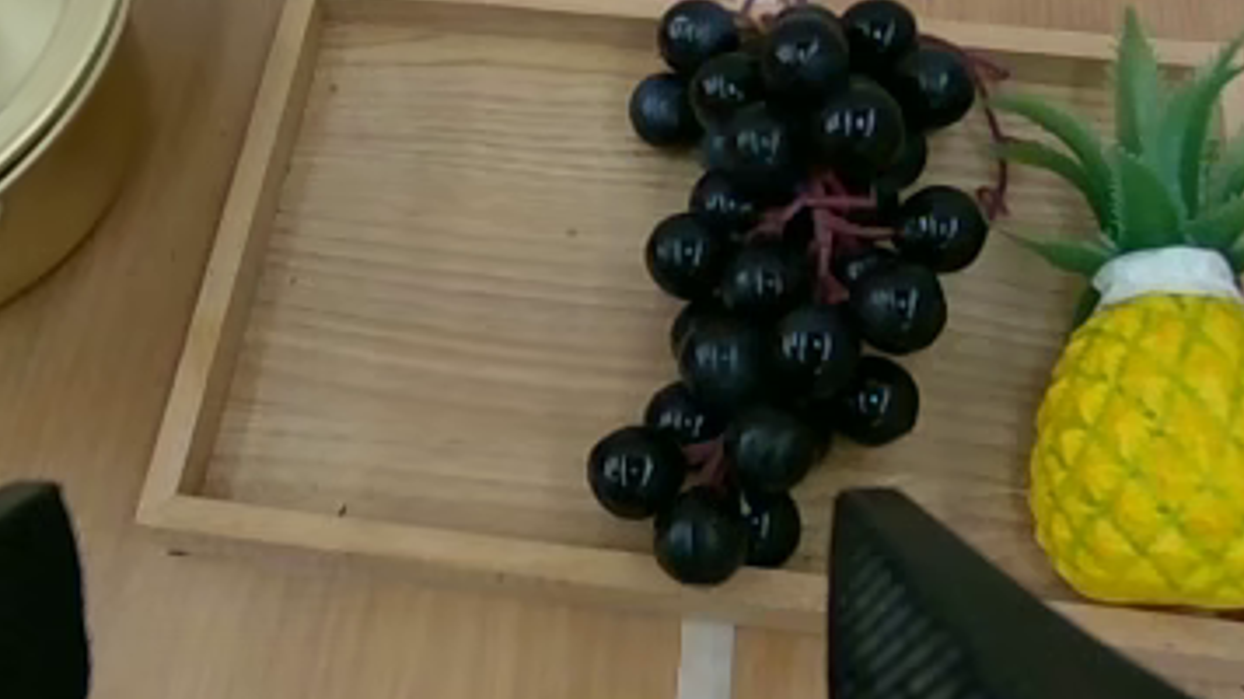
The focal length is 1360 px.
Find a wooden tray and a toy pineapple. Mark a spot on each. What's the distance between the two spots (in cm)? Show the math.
Wooden tray: pixel (431, 319), depth: about 34.8 cm
Toy pineapple: pixel (1175, 445), depth: about 26.8 cm
Difference in the image plane: about 15.9 cm
Depth difference = 34.8 - 26.8 = 8.0 cm
Distance = sqrt(difference in the image plane^2 + depth difference^2) = sqrt(15.9^2 + 8.0^2) = 17.8 cm
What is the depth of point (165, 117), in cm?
39.1
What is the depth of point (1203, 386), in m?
0.272
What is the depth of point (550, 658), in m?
0.315
